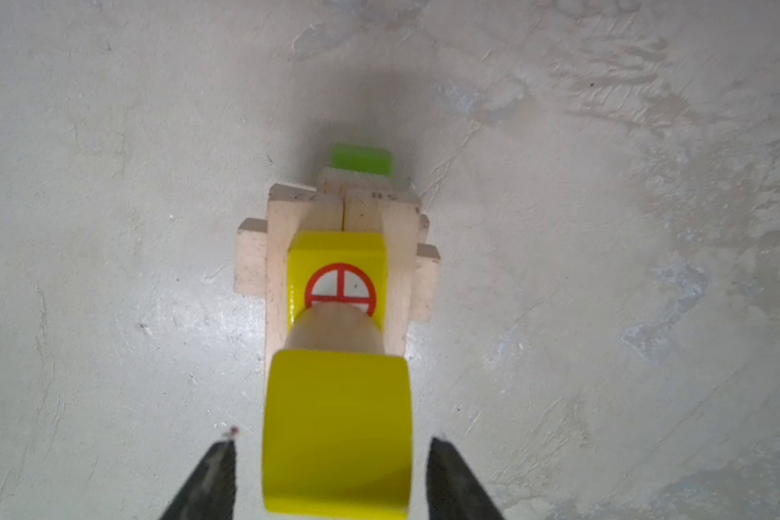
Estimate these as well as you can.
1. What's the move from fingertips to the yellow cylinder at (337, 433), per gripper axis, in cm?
0.2 cm right; 1.3 cm up; 0.1 cm back
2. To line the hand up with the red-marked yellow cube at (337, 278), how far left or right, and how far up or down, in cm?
0.3 cm right; 1.7 cm up
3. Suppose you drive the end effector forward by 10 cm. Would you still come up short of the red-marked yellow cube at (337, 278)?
no
